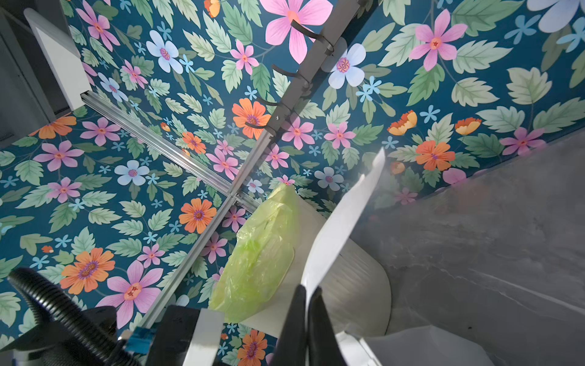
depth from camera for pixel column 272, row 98 0.480 m
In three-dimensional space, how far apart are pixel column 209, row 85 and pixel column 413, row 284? 0.622 m
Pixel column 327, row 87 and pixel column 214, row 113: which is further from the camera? Pixel column 214, row 113
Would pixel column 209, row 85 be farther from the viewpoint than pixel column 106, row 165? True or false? False
